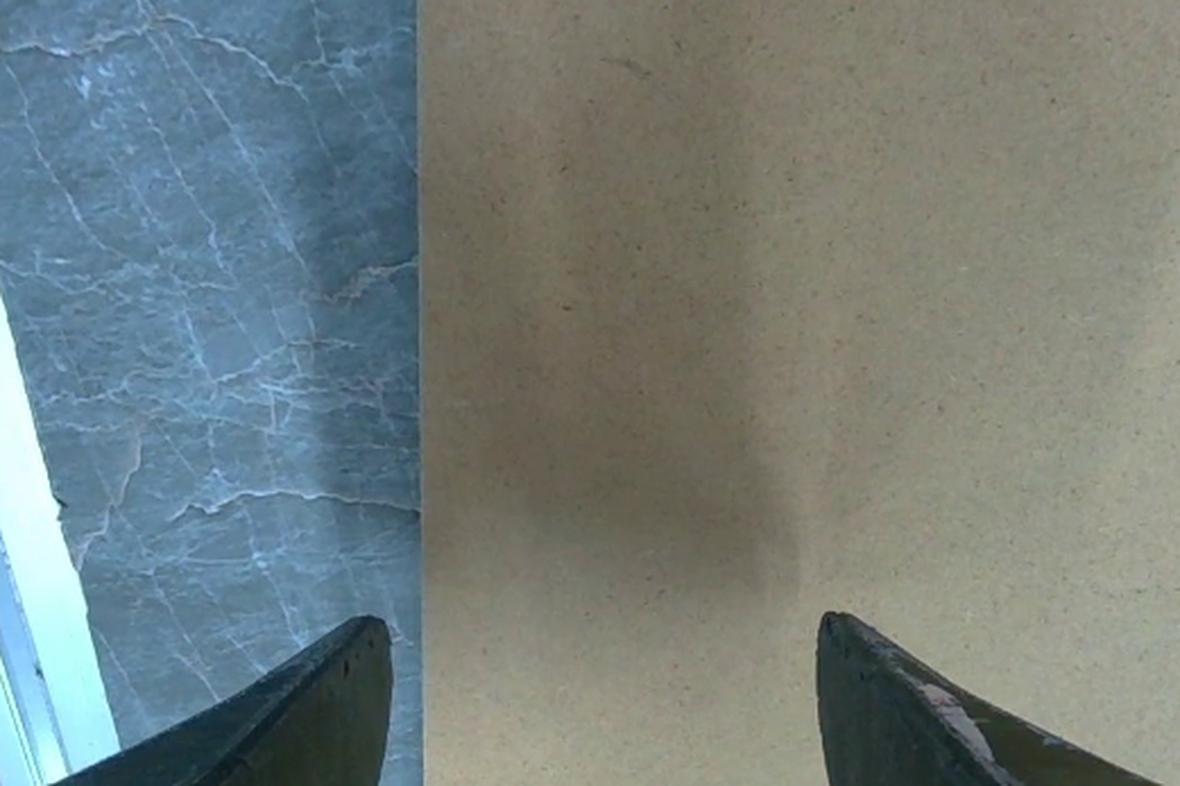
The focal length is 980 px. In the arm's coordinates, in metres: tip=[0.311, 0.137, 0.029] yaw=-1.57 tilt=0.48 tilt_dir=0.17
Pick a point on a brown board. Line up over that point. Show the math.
Brown board: pixel (995, 306)
Going straight down, the gripper lands at: (609, 575)
Offset right in the image ≈ 0.057 m
Offset up in the image ≈ 0.047 m
Image right, in the arm's axes = (cos(yaw), sin(yaw)) = (cos(-1.57), sin(-1.57)) = (0.001, -1.000)
Image up, in the arm's axes = (-sin(yaw), cos(yaw)) = (1.000, 0.001)
Move = offset right · image right + offset up · image up = 0.057 · (0.001, -1.000) + 0.047 · (1.000, 0.001) = (0.047, -0.057) m
Goal = tip + move = (0.311, 0.137) + (0.047, -0.057) = (0.358, 0.080) m
Length of the move = √(0.047² + (-0.057)²) = 0.074 m
Already lined up (within 0.02 m)? 0.074 ≥ 0.02, so no
